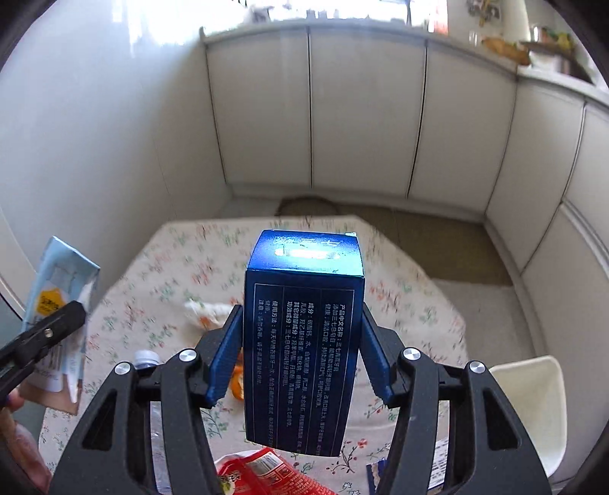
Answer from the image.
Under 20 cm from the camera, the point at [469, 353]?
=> No.
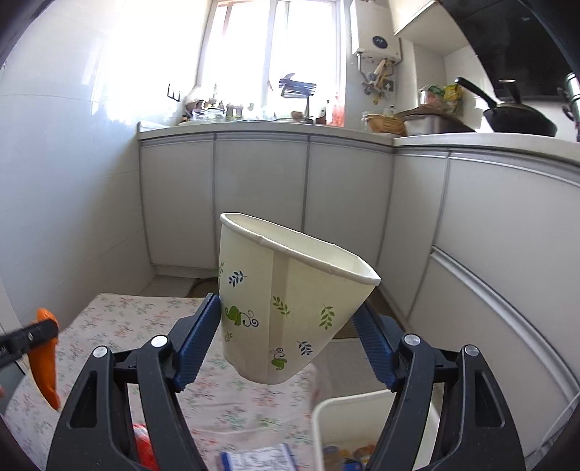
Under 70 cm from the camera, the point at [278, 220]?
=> No.
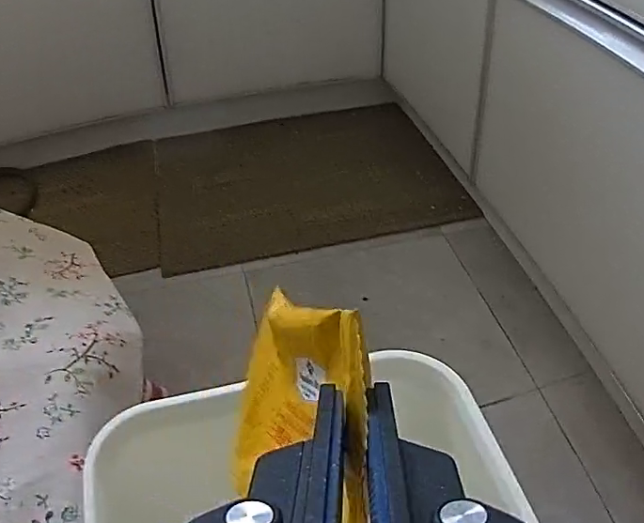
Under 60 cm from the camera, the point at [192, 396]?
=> Yes.
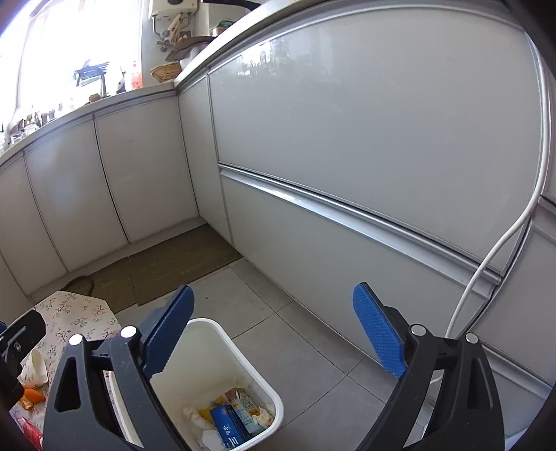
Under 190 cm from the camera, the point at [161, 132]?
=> Yes.
